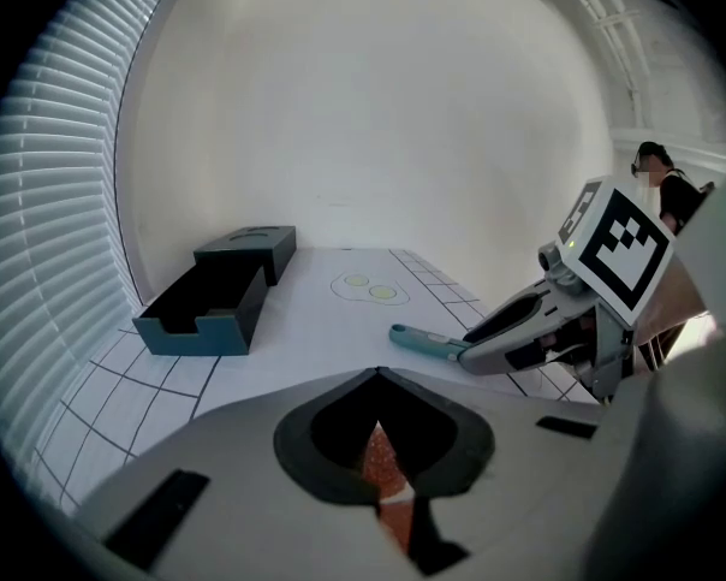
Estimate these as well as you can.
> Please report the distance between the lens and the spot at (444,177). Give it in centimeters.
47.3 centimeters.
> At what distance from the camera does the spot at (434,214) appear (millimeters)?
I'd say 524 millimeters.
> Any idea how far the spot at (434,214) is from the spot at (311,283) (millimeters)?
Roughly 443 millimeters in a straight line.
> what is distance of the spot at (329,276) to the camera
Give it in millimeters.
346 millimeters.
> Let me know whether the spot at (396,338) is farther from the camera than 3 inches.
yes
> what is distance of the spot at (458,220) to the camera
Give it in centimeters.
Around 54.6 centimeters.
